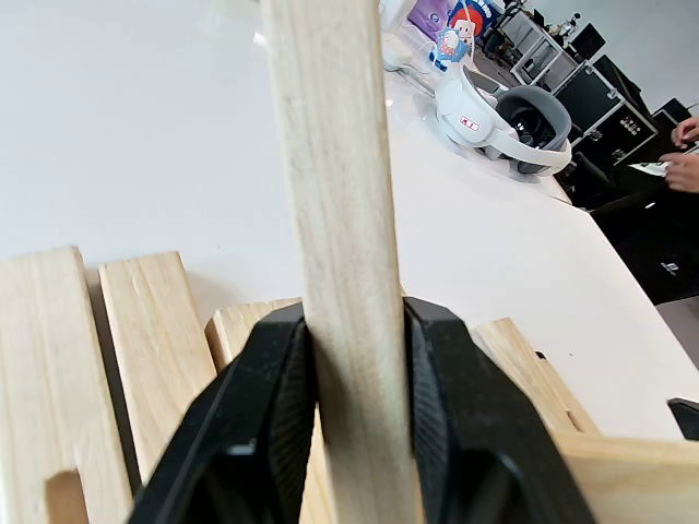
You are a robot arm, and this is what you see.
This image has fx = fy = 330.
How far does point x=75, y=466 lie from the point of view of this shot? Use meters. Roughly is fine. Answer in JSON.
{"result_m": 0.11}
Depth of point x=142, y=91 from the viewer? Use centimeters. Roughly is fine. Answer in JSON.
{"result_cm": 25}
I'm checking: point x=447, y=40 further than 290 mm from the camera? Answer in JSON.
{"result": true}
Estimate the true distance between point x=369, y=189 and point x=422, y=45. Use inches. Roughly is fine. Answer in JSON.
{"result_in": 34}
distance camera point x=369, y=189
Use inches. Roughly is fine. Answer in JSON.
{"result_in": 3}
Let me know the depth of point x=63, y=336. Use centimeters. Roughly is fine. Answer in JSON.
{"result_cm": 13}
